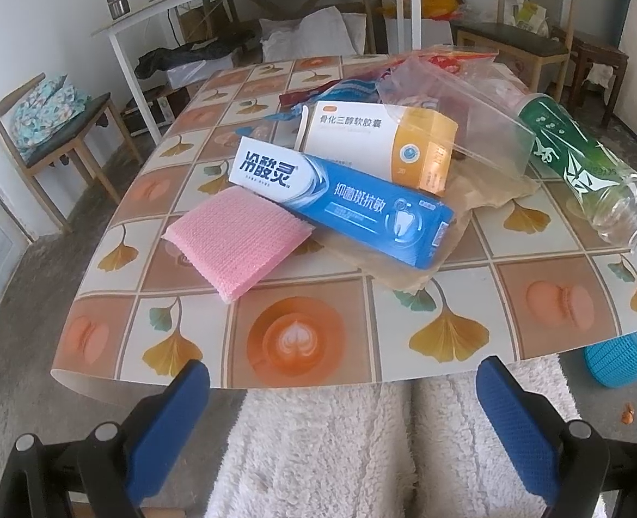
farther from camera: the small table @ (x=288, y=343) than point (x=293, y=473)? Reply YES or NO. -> YES.
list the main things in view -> pink sponge, blue box, white and orange box, plastic bottle, plastic bags, table, chairs
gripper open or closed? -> open
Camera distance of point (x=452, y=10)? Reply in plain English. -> 57.5 in or so.
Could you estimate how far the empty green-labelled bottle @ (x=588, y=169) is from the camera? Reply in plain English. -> Looks like 8.3 in.
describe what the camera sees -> A table with a patterned cover holds a pink sponge, two boxes, a plastic bottle and some plastic packaging, with chairs in the background and gripper fingers at the bottom corners.
